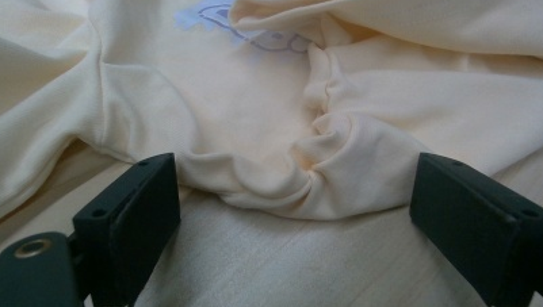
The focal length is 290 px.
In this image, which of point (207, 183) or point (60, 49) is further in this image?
point (60, 49)

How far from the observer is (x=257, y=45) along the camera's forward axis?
15.1 cm

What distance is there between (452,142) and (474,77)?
0.100ft

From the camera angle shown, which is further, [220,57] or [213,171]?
[220,57]

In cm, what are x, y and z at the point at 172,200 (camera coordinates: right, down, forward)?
(-2.9, 1.4, 8.5)

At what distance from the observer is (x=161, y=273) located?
0.291 ft

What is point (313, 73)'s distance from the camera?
0.369ft

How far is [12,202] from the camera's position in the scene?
91 mm

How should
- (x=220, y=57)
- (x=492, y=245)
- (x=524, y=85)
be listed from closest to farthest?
1. (x=492, y=245)
2. (x=524, y=85)
3. (x=220, y=57)

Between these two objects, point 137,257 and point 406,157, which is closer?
point 137,257

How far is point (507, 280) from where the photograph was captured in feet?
0.197

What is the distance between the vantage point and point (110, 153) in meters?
0.105

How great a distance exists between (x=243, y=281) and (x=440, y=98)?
91mm

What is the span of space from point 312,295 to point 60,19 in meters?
0.167

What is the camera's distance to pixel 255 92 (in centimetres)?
13.1

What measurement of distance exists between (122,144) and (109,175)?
0.014 meters

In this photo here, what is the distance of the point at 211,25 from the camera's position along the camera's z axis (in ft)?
0.531

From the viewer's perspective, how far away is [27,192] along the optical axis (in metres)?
0.093

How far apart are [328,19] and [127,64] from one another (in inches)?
3.47

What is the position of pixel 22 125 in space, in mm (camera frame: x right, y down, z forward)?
(-82, -9, 95)

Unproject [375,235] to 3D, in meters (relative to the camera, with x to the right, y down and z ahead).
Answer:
(0.034, 0.027, 0.096)

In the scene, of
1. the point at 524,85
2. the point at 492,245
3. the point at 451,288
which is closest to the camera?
the point at 492,245
